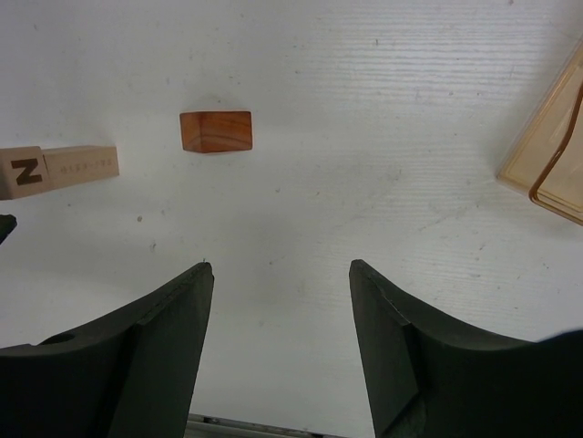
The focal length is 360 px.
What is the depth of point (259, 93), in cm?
27.5
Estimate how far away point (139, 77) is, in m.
0.28
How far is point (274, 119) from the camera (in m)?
0.28
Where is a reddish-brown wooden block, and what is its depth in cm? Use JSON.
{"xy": [209, 131], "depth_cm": 26.3}
